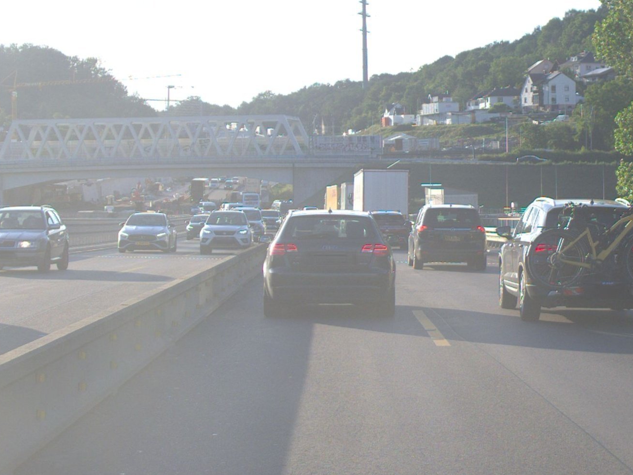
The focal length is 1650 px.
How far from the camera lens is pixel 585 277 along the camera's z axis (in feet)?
64.7

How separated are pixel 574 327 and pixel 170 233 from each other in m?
39.3

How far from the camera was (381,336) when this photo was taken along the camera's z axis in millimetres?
18797

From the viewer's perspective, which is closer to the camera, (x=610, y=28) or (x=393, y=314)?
(x=393, y=314)

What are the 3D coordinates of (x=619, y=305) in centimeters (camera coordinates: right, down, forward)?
(363, 81, 1975)

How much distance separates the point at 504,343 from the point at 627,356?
1.70 m

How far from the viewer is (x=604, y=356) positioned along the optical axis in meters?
16.5

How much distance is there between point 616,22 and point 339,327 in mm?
59735

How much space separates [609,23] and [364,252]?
58902 millimetres

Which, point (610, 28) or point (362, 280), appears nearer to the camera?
point (362, 280)

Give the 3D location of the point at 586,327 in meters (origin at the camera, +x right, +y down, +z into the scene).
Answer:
(3.34, 1.10, 20.39)

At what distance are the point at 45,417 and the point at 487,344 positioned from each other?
340 inches

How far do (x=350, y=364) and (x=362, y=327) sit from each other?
15.4 ft

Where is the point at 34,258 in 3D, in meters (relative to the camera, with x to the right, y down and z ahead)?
(-6.08, 0.45, 35.81)

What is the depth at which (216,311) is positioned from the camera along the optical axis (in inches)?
804

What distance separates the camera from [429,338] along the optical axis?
18.5 meters

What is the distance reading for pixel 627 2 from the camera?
7725 cm

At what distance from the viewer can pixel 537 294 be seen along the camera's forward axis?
2107 centimetres

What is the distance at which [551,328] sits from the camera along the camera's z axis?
66.7ft

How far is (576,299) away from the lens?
65.0 feet
